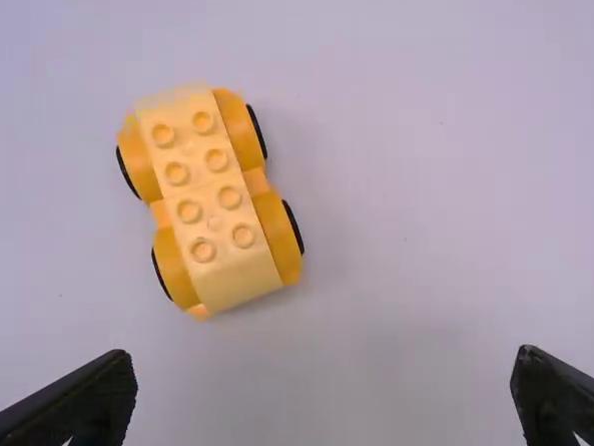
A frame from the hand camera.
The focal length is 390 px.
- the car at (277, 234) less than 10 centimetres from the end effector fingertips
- Yes.
